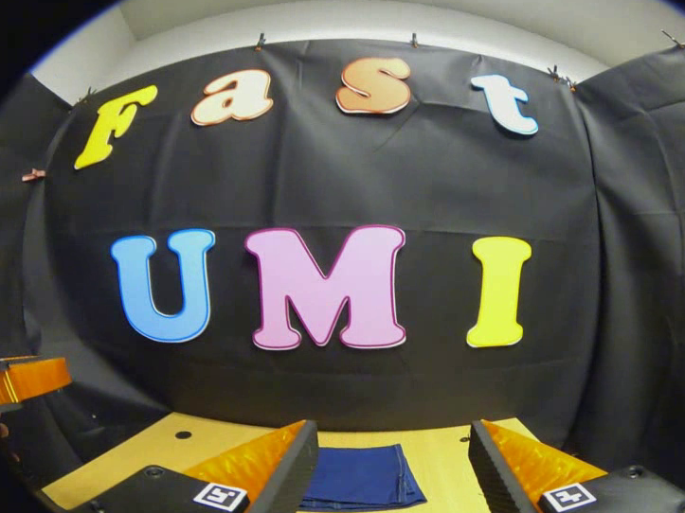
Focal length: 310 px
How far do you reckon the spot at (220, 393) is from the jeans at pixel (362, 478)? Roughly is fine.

approximately 45 cm

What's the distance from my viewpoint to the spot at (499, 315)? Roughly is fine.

approximately 66 cm

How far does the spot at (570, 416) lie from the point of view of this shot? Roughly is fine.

approximately 62 cm

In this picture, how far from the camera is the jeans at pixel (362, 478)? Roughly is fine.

approximately 47 cm

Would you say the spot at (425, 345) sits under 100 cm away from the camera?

yes

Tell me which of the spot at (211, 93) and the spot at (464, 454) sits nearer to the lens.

the spot at (464, 454)

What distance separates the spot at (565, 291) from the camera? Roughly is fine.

approximately 66 cm

